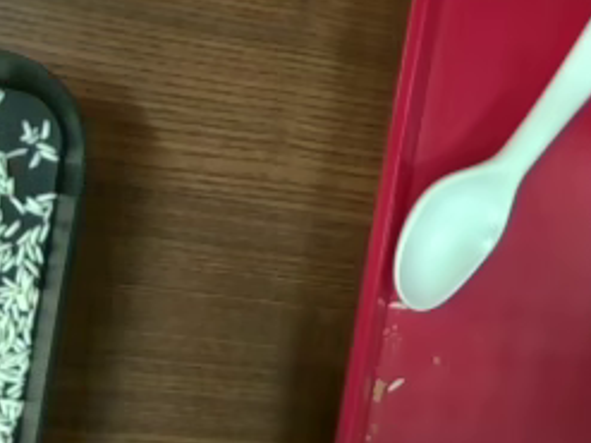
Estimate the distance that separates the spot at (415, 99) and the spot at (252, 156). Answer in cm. 5.8 cm
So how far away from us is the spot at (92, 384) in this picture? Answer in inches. 10.1 in
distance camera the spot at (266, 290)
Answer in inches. 10.4 in
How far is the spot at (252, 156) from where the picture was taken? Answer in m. 0.254 m
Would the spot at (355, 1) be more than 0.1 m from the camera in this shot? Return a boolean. true
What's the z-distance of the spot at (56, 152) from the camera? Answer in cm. 23.8 cm
